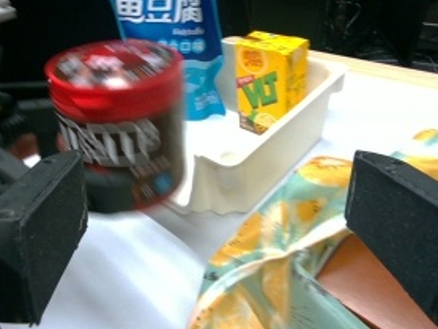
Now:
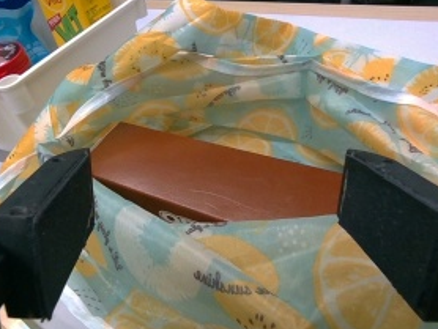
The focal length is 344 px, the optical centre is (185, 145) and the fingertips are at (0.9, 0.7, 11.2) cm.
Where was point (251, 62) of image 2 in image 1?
out of view
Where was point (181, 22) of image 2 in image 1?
out of view
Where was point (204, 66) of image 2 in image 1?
out of view
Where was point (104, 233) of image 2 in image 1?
out of view
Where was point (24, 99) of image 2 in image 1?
[237, 176]
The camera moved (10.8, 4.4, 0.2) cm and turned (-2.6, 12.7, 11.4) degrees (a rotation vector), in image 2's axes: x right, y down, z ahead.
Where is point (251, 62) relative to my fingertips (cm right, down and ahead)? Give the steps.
Same point in image 1: out of view, so can't triangulate
Estimated depth ≈ 23.1 cm
Right of the camera = (x - centre x) · depth / focal length = (251 - 185) · 23.1 / 344 = 4.4 cm
Down from the camera = (y - centre y) · depth / focal length = (62 - 145) · 23.1 / 344 = -5.6 cm
From the fingertips = (right, down, depth) - fingertips = (4.4, -5.6, 23.1) - (0.9, 0.7, 11.2) = (3.5, -6.3, 11.9) cm
Between the fingers? no
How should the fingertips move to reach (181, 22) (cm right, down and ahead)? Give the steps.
Same point in image 1: out of view, so can't triangulate
Estimated depth ≈ 21.1 cm
Right of the camera = (x - centre x) · depth / focal length = (181 - 185) · 21.1 / 344 = -0.2 cm
Down from the camera = (y - centre y) · depth / focal length = (22 - 145) · 21.1 / 344 = -7.5 cm
From the fingertips = (right, down, depth) - fingertips = (-0.2, -7.5, 21.1) - (0.9, 0.7, 11.2) = (-1.1, -8.2, 9.9) cm
Between the fingers? no
